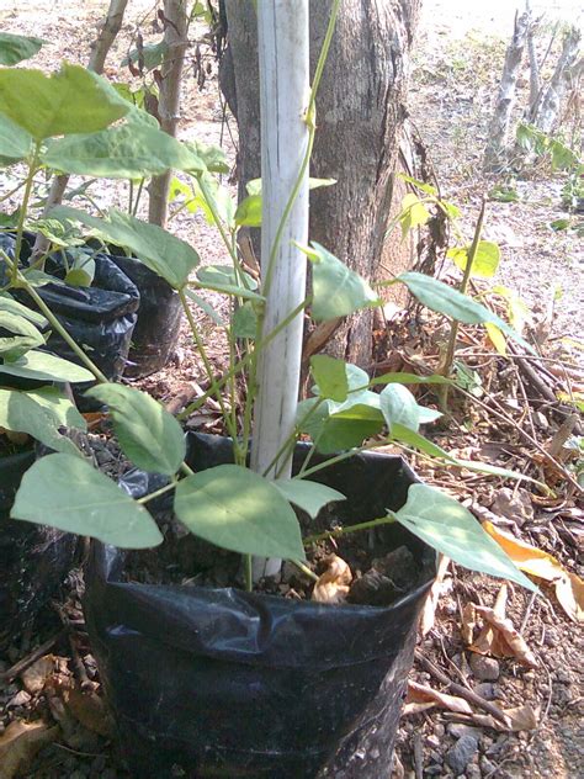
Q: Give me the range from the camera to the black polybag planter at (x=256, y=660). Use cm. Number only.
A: 89.7
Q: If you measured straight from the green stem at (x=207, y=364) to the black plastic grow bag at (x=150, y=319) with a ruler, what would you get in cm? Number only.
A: 71.6
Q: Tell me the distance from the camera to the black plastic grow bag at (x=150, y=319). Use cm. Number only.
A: 164.3
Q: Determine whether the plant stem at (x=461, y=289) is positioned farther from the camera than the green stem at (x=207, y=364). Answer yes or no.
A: Yes
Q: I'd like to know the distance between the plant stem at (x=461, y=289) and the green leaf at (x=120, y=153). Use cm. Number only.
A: 62.7
